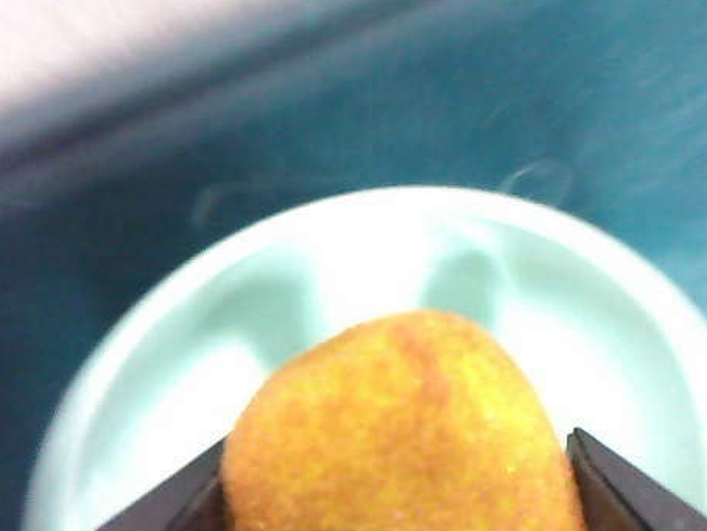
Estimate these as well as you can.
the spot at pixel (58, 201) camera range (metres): 0.167
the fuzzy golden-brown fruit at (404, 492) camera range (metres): 0.101
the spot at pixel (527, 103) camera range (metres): 0.170
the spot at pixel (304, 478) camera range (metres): 0.102
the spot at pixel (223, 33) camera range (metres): 0.165
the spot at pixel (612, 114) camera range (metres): 0.171
